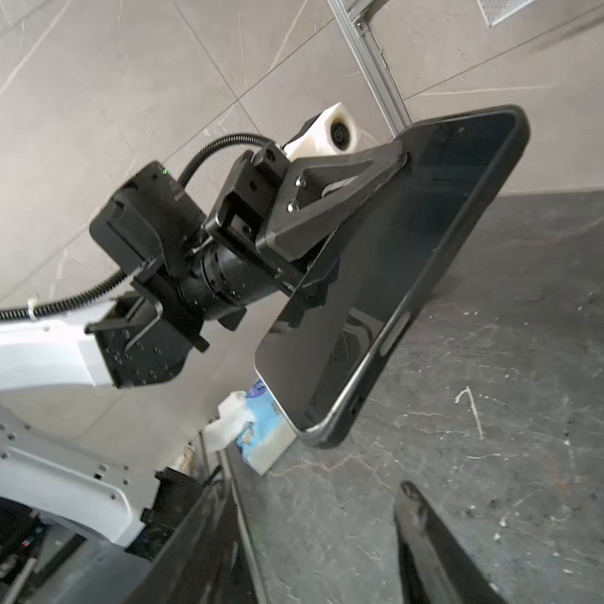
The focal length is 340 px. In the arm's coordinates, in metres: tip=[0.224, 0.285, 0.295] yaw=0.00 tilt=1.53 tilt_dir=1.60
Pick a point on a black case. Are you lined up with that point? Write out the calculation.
Black case: at (452, 245)
Where the gripper would land if lowered straight down: below the picture
Error right in the picture: about 0.067 m
Error up in the picture: about 0.062 m
Picture right, in the arm's axes = (cos(yaw), sin(yaw)) = (cos(0.00), sin(0.00)) = (1.000, 0.000)
Picture up, in the arm's axes = (-sin(yaw), cos(yaw)) = (0.000, 1.000)
Move = error right * picture right + error up * picture up = 0.067 * (1.000, 0.000) + 0.062 * (0.000, 1.000) = (0.067, 0.062) m
New position = tip + move = (0.224, 0.285) + (0.067, 0.062) = (0.291, 0.347) m
Length of the move = sqrt(0.067^2 + 0.062^2) = 0.091 m
Lined up (within 0.02 m)? 0.091 >= 0.02, so no
